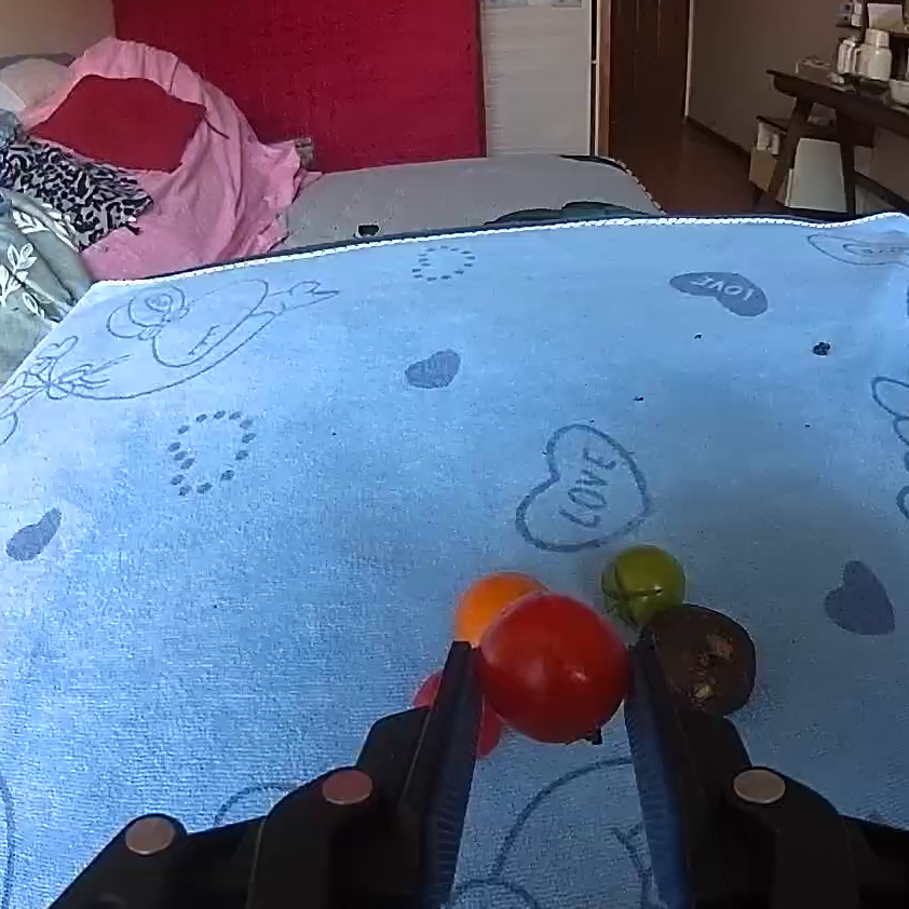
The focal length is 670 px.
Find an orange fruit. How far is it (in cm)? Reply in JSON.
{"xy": [478, 599], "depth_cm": 20.9}
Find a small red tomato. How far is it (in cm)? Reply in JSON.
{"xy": [550, 663], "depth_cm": 10.8}
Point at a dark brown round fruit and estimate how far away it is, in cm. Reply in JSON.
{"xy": [706, 653], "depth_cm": 19.8}
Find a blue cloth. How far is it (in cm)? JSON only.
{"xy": [202, 545], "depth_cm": 25.6}
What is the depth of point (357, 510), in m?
0.278
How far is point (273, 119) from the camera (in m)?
2.477
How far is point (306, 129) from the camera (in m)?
2.527
